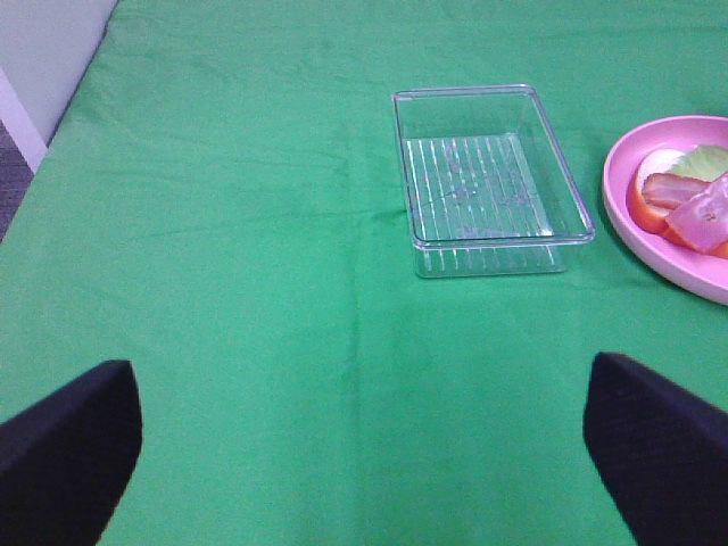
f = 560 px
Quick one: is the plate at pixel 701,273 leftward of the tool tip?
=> no
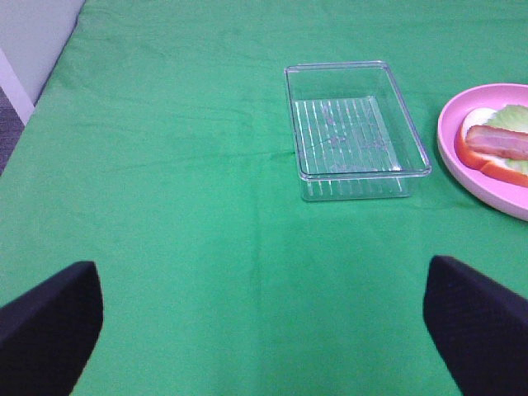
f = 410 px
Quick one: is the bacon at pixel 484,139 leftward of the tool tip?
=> no
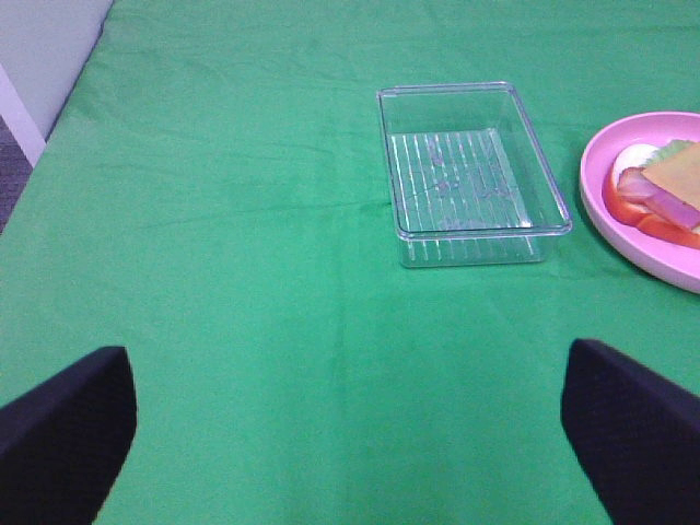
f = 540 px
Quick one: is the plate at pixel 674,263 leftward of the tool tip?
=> no
